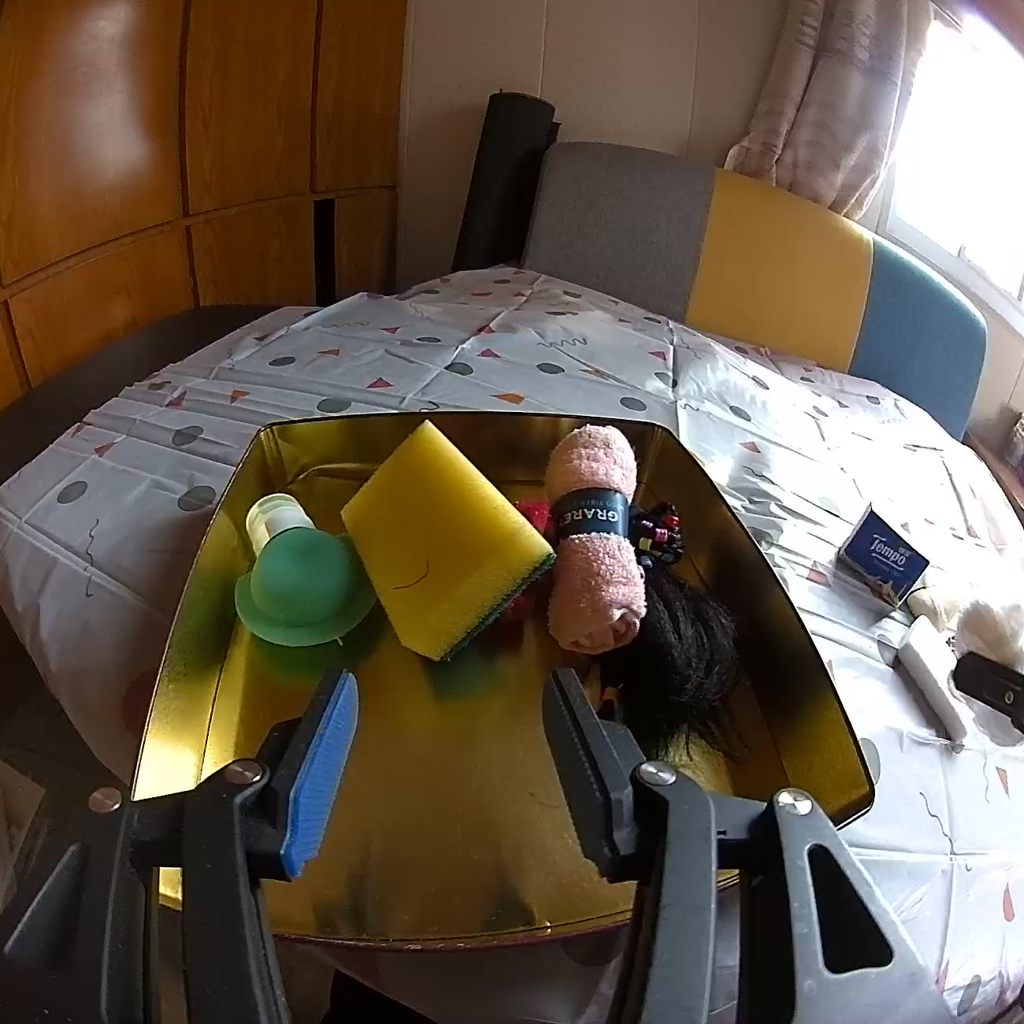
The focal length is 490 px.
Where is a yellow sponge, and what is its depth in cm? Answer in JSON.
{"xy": [443, 545], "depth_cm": 19.8}
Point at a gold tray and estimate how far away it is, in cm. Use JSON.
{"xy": [448, 844], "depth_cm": 16.7}
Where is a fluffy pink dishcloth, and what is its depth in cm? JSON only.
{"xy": [597, 606], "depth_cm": 20.2}
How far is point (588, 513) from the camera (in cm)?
22.6
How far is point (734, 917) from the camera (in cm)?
13.2
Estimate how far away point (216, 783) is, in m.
0.068
